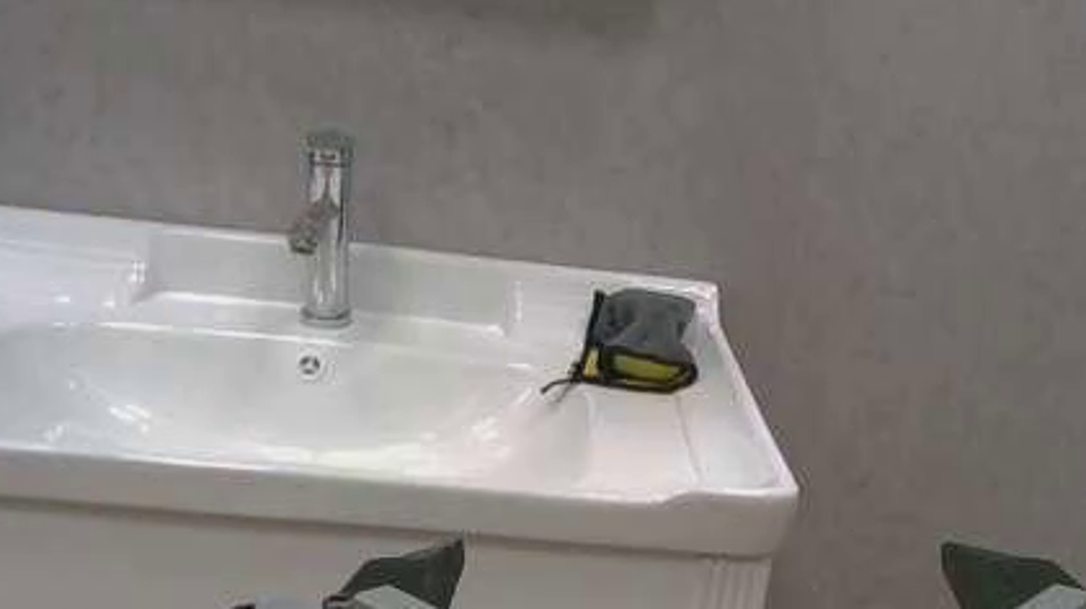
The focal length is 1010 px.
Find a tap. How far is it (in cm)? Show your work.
Position in the image: (321, 233)
Edges: (319, 326), (322, 130)
Size in the image = √((322 − 319)² + (326 − 130)²) = 196 px
Actual size ≈ 19.8 cm
Depth = focal length × actual size ÷ size in the image = 1010 × 19.8 ÷ 196 = 102.0 cm
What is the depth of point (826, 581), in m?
1.247
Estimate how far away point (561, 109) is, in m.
1.045
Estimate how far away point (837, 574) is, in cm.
124.6
